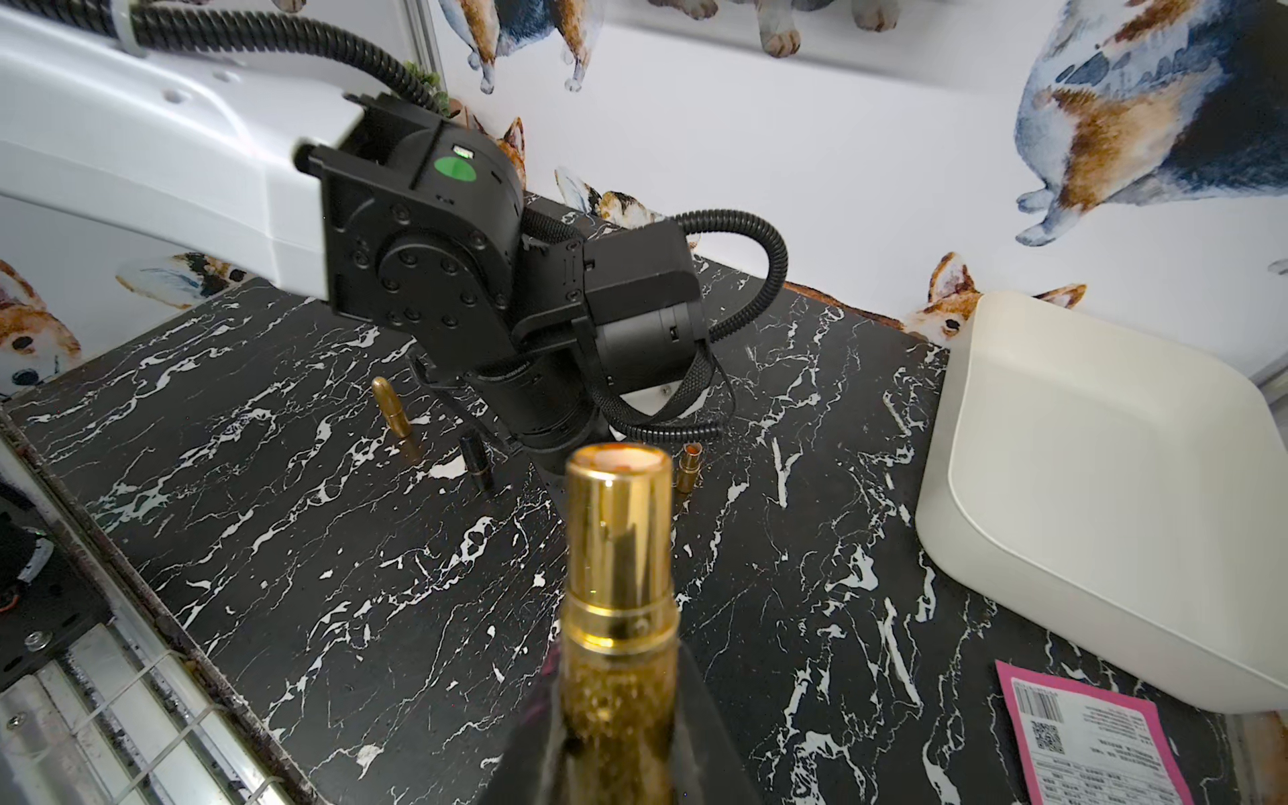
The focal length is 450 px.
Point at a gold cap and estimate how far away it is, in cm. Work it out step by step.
Location: (646, 613)
Edges: (568, 548), (670, 548)
Size in the image = 670 − 568 = 102 px
Real size ≈ 1.6 cm
Depth = focal length × real size ÷ size in the image = 450 × 1.6 ÷ 102 = 7.1 cm
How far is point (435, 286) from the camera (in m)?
0.16
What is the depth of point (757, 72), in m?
0.55
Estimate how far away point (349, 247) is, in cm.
14.8
